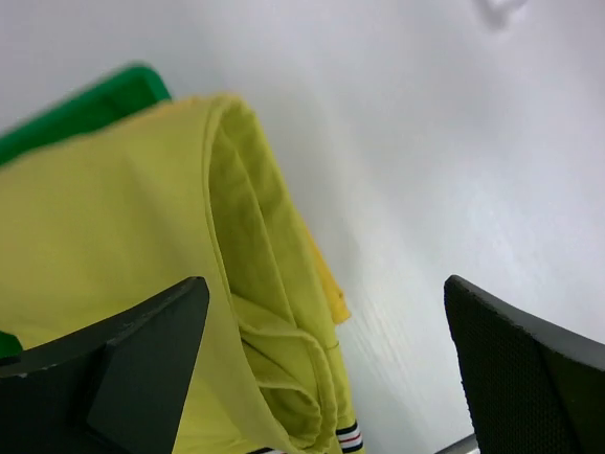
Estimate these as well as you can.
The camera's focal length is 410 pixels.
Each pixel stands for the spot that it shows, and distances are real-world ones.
The segment joining the spot at (455, 204) and the spot at (575, 367) has a length of 34.4 centimeters.
The real-world distance between the spot at (130, 233) and the spot at (267, 282) is approximately 9.2 centimeters.
Looking at the spot at (575, 367) and the spot at (331, 176), what sits nearer the lens is the spot at (575, 367).
